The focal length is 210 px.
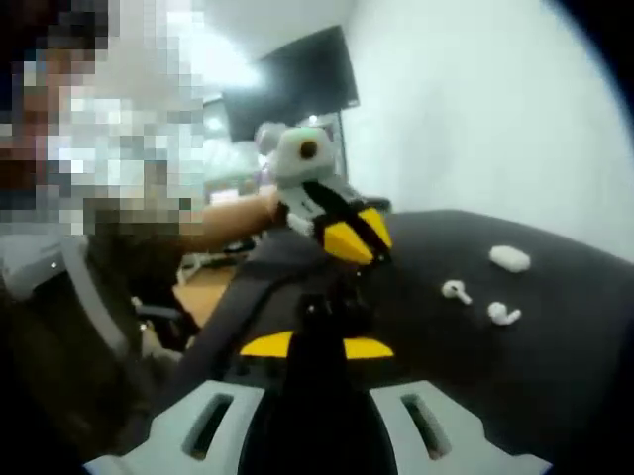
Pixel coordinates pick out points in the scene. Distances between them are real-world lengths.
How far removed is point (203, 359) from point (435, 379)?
0.153 meters

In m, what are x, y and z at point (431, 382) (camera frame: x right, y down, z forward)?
(0.063, 0.080, 0.083)

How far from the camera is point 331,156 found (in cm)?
23.5

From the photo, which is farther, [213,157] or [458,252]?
[213,157]

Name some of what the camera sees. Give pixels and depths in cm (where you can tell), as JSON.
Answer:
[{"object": "dark monitor", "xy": [297, 84], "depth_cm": 62.7}, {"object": "case", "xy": [509, 257]}]

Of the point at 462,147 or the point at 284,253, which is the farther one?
the point at 462,147

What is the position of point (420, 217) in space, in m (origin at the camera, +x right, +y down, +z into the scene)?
(0.312, -0.066, 0.577)

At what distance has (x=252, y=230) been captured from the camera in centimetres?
32.8

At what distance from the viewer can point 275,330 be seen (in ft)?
0.509

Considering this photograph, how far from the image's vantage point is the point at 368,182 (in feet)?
5.722

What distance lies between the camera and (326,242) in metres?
0.190

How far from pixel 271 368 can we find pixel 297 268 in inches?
8.45

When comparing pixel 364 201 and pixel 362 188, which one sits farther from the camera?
pixel 362 188

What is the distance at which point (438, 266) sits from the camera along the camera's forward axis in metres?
0.231

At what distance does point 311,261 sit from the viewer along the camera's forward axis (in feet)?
1.014

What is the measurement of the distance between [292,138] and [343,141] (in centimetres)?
233.4

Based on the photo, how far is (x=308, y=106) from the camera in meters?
0.649

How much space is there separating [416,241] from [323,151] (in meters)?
0.233
